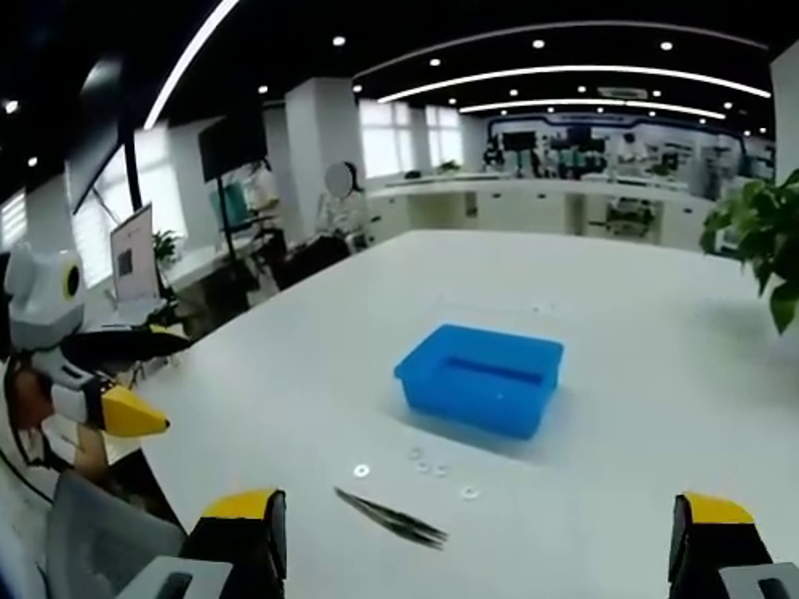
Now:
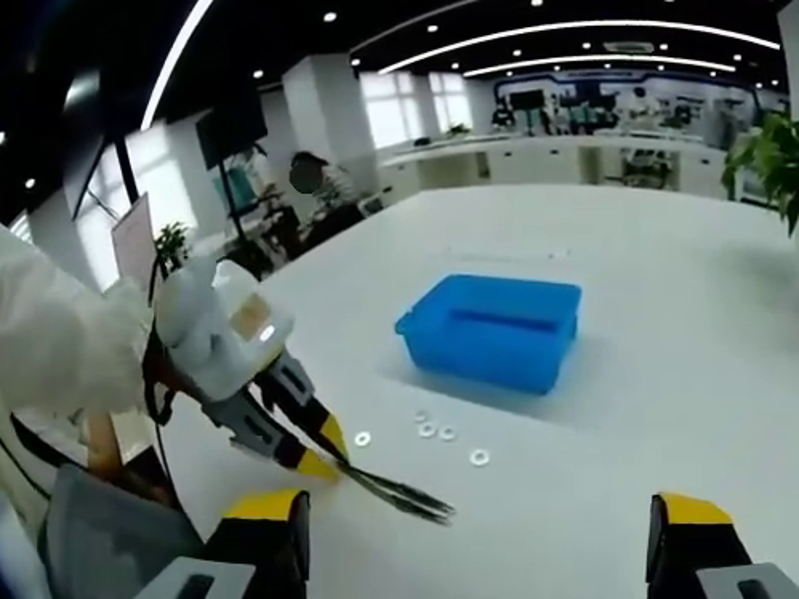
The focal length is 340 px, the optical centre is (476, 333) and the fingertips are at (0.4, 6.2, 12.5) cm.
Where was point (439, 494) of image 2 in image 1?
[433, 522]
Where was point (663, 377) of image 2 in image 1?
[635, 425]
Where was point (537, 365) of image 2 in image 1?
[521, 413]
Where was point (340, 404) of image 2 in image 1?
[338, 437]
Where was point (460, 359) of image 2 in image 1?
[452, 404]
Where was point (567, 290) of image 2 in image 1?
[551, 346]
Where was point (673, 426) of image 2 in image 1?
[643, 468]
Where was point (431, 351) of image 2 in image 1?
[426, 395]
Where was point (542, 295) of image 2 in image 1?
[528, 349]
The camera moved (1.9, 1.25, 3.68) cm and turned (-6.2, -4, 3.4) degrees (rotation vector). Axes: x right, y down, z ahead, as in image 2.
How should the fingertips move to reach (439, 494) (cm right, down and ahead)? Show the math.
In image 1: (433, 522)
Lens distortion: noticeable, but triangulation still works here
With the camera's turn undone = (433, 522) rotated by (6.2, 4, -3.4) degrees = (468, 477)
Disparity in x = 468 − 439 = 29 px
Pixels from centre = 468 − 476 = -8 px
Depth = (focal length × move right − pixels from centre × move ahead) / disparity = (340 × 1.9 − (-8) × 3.68) / 29 = (646 − (-29.44)) / 29 = 675.44 / 29 = 23.3 cm
Right of the camera ≈ -2.7 cm
Down from the camera ≈ 12.0 cm
From the fingertips = (right, down, depth) − fingertips = (-2.7, 12.0, 23.3) − (0.4, 6.2, 12.5) = (-3.1, 5.8, 10.8) cm
Between the fingers? no
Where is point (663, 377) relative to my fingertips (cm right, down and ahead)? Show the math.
In image 1: (635, 425)
Lens distortion: too large to triangulate
Depth by eye ≈ 28.7 cm
Right of the camera ≈ 17.9 cm
Down from the camera ≈ 4.2 cm
From the fingertips = (right, down, depth) − fingertips = (17.9, 4.2, 28.7) − (0.4, 6.2, 12.5) = (17.5, -2.0, 16.2) cm
Between the fingers? no
